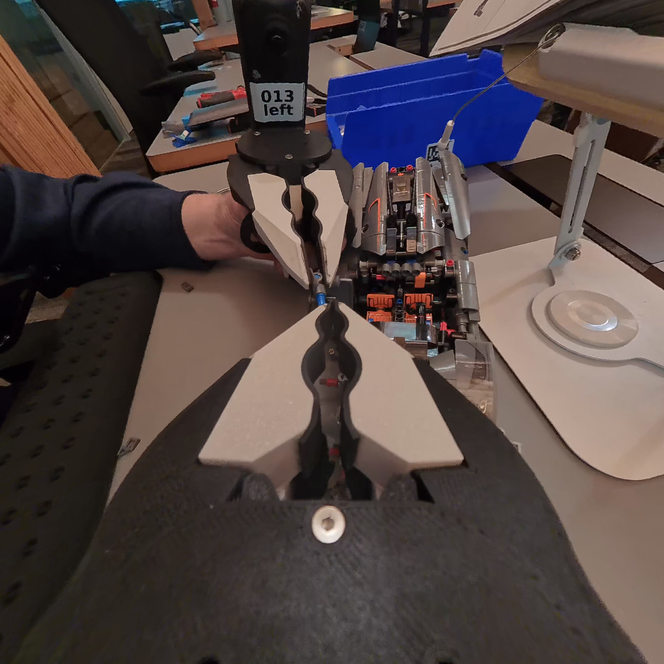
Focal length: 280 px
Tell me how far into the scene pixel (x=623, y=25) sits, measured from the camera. 5.5 in
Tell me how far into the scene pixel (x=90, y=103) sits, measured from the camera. 128.3 in
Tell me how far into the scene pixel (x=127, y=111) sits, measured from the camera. 37.7 in
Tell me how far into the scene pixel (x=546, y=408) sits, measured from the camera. 8.0 in
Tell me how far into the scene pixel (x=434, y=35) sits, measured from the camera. 128.9 in
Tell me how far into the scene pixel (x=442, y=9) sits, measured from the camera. 113.8 in
